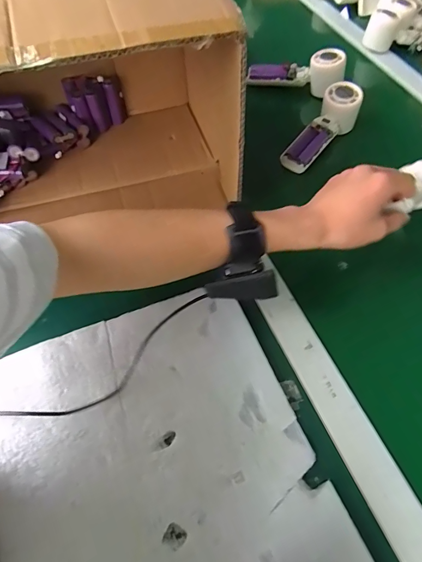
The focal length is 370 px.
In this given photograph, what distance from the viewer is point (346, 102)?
547 mm

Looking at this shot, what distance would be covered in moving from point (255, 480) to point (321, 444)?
2.76 inches

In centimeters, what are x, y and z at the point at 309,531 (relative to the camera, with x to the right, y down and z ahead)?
(8.1, 20.3, 29.0)

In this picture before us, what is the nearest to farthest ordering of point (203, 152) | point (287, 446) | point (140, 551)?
point (140, 551) → point (287, 446) → point (203, 152)

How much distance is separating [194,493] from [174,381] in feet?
0.326

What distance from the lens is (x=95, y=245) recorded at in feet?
1.061

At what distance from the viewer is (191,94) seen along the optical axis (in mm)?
607

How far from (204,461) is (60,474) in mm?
121

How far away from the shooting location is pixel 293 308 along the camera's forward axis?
1.356 feet

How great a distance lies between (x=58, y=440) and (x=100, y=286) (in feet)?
0.466

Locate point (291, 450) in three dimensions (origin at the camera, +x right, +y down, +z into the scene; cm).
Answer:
(7.4, 15.3, 32.6)

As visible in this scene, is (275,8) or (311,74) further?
(275,8)

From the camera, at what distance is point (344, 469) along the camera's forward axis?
12.78 inches

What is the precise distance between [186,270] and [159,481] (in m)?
0.188

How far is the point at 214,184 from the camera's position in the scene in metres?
0.556

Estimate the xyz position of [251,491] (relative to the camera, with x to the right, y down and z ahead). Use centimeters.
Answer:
(3.5, 18.0, 31.0)

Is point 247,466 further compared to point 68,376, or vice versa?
point 68,376

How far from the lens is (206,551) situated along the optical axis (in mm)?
289

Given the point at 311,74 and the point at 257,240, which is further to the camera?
the point at 311,74

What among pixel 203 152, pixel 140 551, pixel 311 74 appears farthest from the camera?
pixel 311 74

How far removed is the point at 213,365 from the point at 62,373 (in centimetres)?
14.8

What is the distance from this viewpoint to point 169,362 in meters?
0.374

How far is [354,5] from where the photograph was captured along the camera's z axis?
80.5 centimetres
